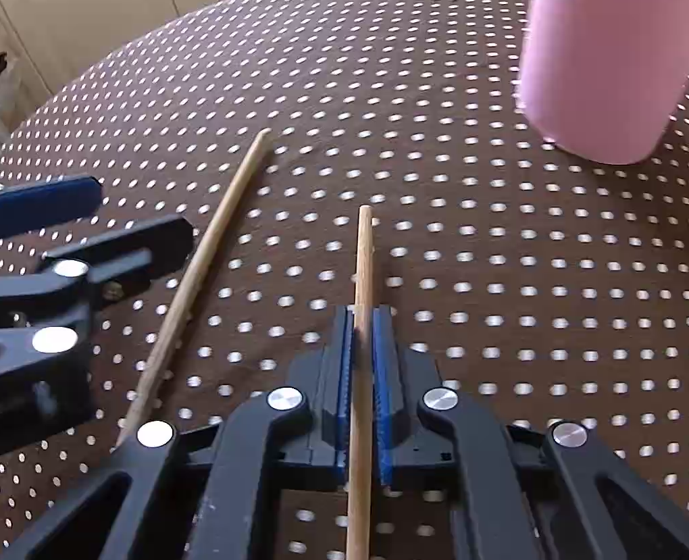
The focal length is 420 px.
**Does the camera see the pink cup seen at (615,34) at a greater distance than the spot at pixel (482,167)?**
nope

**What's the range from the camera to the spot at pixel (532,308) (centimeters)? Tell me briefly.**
Roughly 14.0 cm.

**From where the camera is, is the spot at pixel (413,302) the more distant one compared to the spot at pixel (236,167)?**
nope

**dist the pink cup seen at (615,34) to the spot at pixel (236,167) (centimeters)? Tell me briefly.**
Roughly 17.4 cm in a straight line.

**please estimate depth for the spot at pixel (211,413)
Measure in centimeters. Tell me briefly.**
I'd say 13.9 cm.

